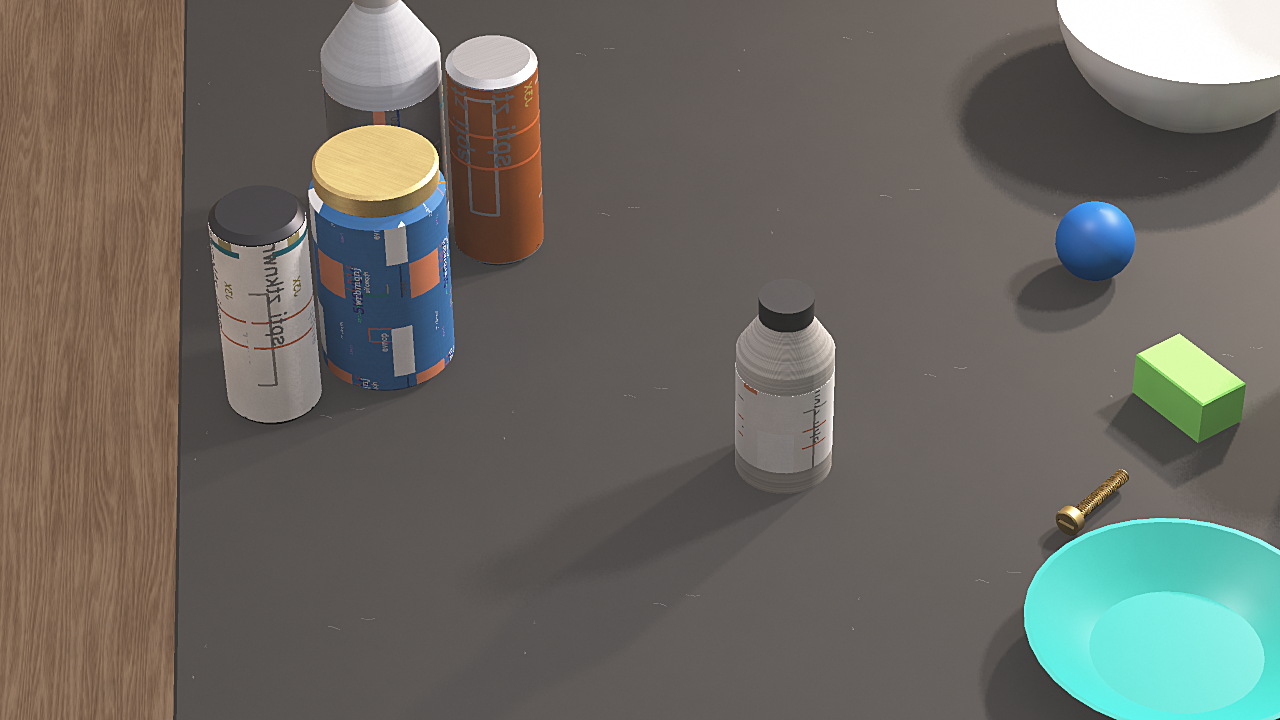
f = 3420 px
Question: Can you tell how much farther the camera is from the point at (102, 192) than from the block seen at (1188, 388)? [metres] No need to be exact. Reply in plain English.
Answer: The point at (102, 192) is 1.4 m farther back.

Question: Estimate depth: the ball seen at (1095, 241). [metres] No need to be exact. Reply in plain English.
Answer: The camera is 2.0 m from the ball seen at (1095, 241).

Question: For this image, is the can seen at (495, 149) less than 4 m away from the camera?
Answer: yes

Question: From where this photo was taken, how far away is the point at (744, 426)? [metres] No need to be exact. Reply in plain English.
Answer: Estimated at 1.9 m.

Question: I need to know which of the point at (474, 95) and the point at (21, 434) is farther from the camera. Reply in plain English.
Answer: The point at (21, 434) is further away.

